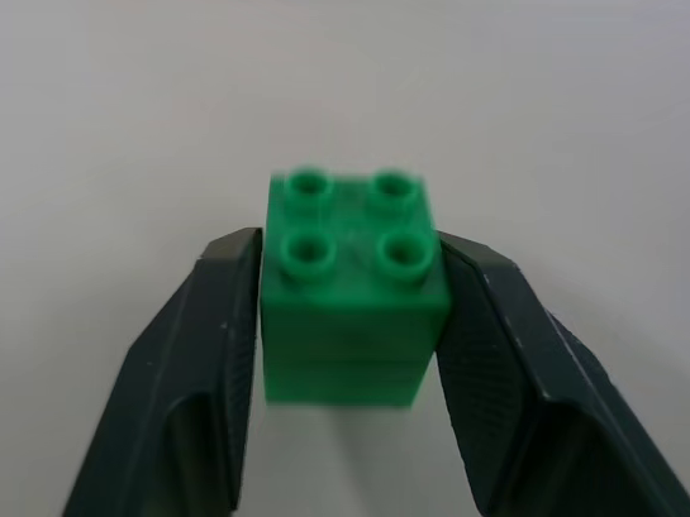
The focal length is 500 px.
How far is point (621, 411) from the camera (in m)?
0.06
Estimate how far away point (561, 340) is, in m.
0.06
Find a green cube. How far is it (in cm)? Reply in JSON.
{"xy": [348, 287], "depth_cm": 8.2}
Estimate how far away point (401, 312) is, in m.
0.08
